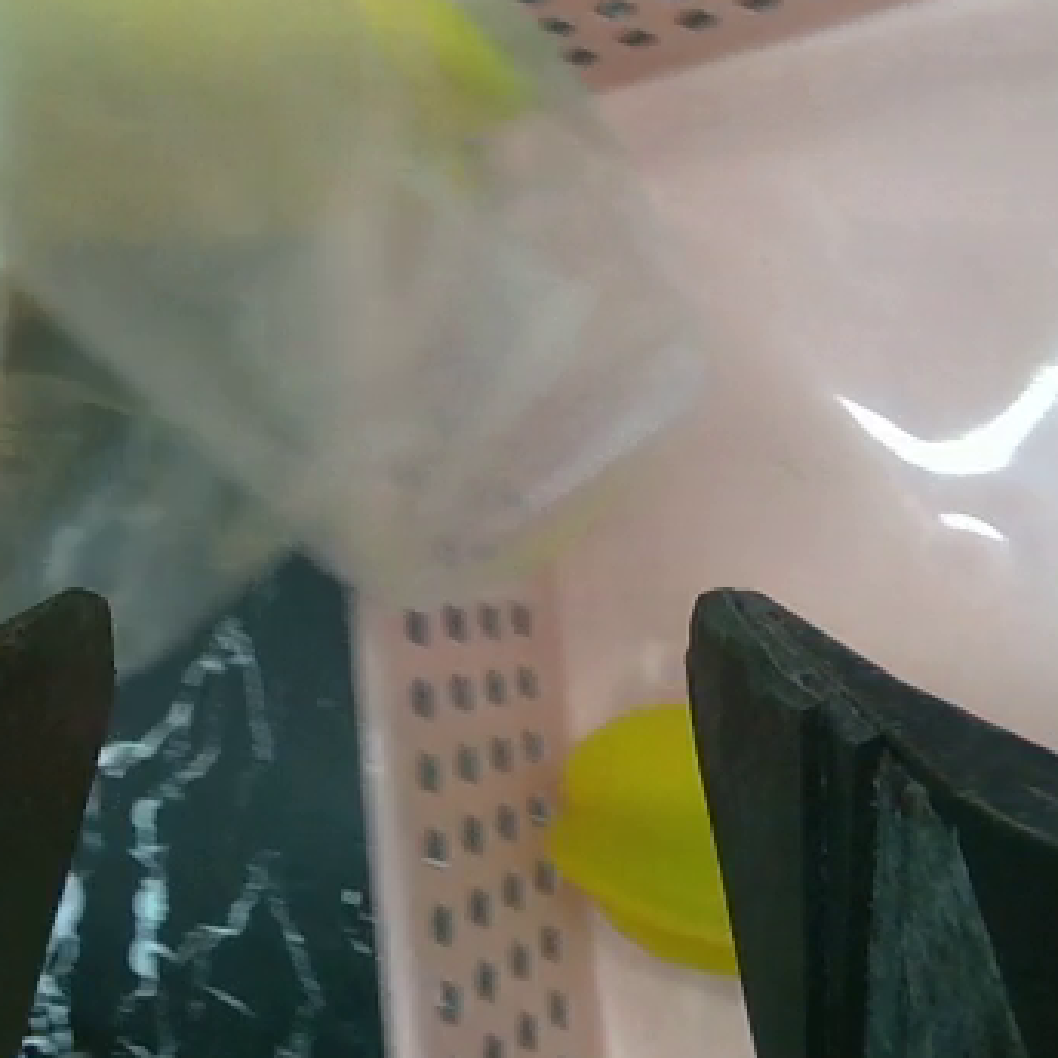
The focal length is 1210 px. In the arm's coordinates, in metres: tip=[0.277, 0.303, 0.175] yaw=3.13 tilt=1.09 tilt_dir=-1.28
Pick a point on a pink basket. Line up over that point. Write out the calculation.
Pink basket: pixel (1056, 112)
Where the gripper would land: (743, 621)
Gap right in the image ≈ 0.074 m
Gap up in the image ≈ 0.110 m
Image right, in the arm's axes = (cos(yaw), sin(yaw)) = (cos(3.13), sin(3.13)) = (-1.000, 0.012)
Image up, in the arm's axes = (-sin(yaw), cos(yaw)) = (-0.012, -1.000)
Move = gap right · image right + gap up · image up = 0.074 · (-1.000, 0.012) + 0.110 · (-0.012, -1.000) = (-0.075, -0.109) m
Target = tip + move = (0.277, 0.303) + (-0.075, -0.109) = (0.202, 0.194) m
Distance to move = √((-0.075)² + (-0.109)²) = 0.132 m
Lined up already (within 0.02 m)? 0.132 ≥ 0.02, so no
